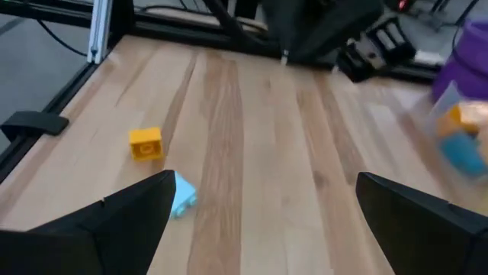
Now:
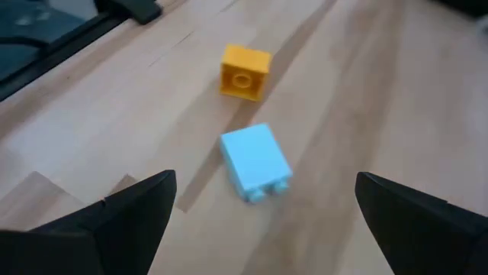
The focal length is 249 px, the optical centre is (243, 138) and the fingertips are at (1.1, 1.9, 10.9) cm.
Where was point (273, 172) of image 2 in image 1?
[186, 193]
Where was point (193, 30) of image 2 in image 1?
[97, 128]
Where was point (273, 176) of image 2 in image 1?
[187, 195]
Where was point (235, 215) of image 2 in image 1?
[172, 229]
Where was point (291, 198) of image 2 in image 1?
[201, 205]
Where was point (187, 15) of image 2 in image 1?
[90, 117]
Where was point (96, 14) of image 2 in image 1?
[10, 143]
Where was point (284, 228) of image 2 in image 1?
[204, 224]
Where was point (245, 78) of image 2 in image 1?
[148, 146]
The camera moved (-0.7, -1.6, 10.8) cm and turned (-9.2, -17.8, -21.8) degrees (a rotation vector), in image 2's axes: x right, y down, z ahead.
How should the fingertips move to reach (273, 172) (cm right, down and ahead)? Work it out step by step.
Same point in image 1: (186, 193)
Lens distortion: small
Without the rotation = (186, 193) rotated by (9.2, 17.8, 21.8) degrees = (255, 142)
Parallax in y = 142 − 172 = -30 px
Pixels from centre = 142 − 138 = 4 px
Depth = (focal length × move down − pixels from centre × move ahead) / parallax = (249 × (-1.6) − 4 × 10.8) / (-30) = (-398.4 − 43.2) / (-30) = -441.6 / (-30) = 14.7 cm
Right of the camera = (x − centre x) × depth / focal length = (273 − 243) × 14.7 / 249 = 1.8 cm
Down from the camera = (y − centre y) × depth / focal length = (172 − 138) × 14.7 / 249 = 2.0 cm
Offset = (right, down, depth) − fingertips = (1.8, 2.0, 14.7) − (1.1, 1.9, 10.9) = (0.7, 0.1, 3.8) cm
Would the fingertips close on that exact spot? no
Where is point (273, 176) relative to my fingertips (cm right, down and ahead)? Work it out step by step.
Same point in image 1: (187, 195)
Lens distortion: small
Without the rotation = (187, 195) rotated by (9.2, 17.8, 21.8) degrees = (255, 144)
Parallax in y = 144 − 176 = -32 px
Pixels from centre = 144 − 138 = 6 px
Depth = (focal length × move down − pixels from centre × move ahead) / parallax = (249 × (-1.6) − 6 × 10.8) / (-32) = (-398.4 − 64.8) / (-32) = -463.2 / (-32) = 14.5 cm
Right of the camera = (x − centre x) × depth / focal length = (273 − 243) × 14.5 / 249 = 1.7 cm
Down from the camera = (y − centre y) × depth / focal length = (176 − 138) × 14.5 / 249 = 2.2 cm
Offset = (right, down, depth) − fingertips = (1.7, 2.2, 14.5) − (1.1, 1.9, 10.9) = (0.6, 0.3, 3.6) cm
Would the fingertips close on that exact spot? no
